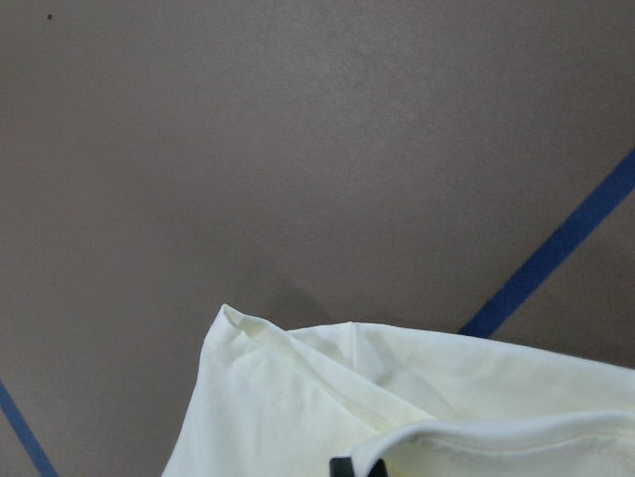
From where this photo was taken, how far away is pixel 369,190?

About 21.2 centimeters

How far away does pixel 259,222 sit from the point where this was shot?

About 23.1 centimeters

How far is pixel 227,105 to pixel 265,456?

About 17.4 centimeters

